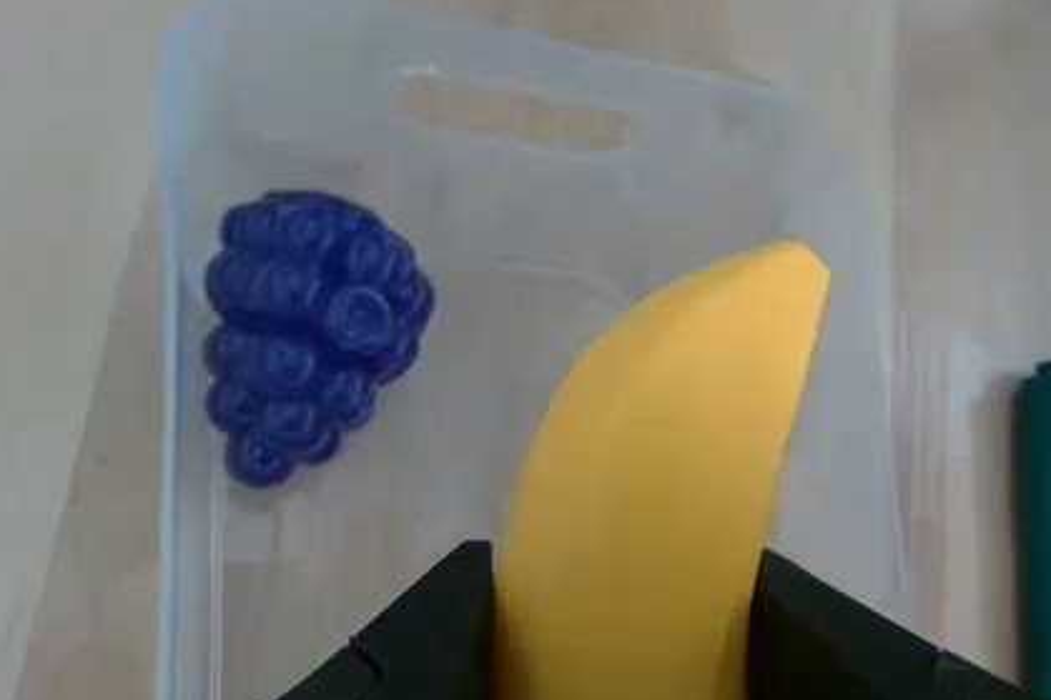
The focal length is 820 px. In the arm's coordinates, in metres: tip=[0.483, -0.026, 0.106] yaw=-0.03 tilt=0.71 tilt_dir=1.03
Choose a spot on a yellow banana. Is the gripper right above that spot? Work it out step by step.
Yellow banana: at (655, 593)
Spot straight below the gripper: (434, 624)
Error right in the picture ≈ -0.011 m, ignoring height (the point only appears right of the landing spot because of the viewpoint)
Error up in the picture ≈ -0.003 m
Picture right, in the arm's axes = (cos(yaw), sin(yaw)) = (cos(-0.03), sin(-0.03)) = (1.000, -0.030)
Picture up, in the arm's axes = (-sin(yaw), cos(yaw)) = (0.030, 1.000)
Move = error right · picture right + error up · picture up = -0.011 · (1.000, -0.030) + (-0.003) · (0.030, 1.000) = (-0.011, -0.003) m
New position = tip + move = (0.483, -0.026) + (-0.011, -0.003) = (0.472, -0.029) m
Length of the move = √((-0.011)² + (-0.003)²) = 0.011 m
Lined up (within 0.02 m)? 0.011 < 0.02, so yes
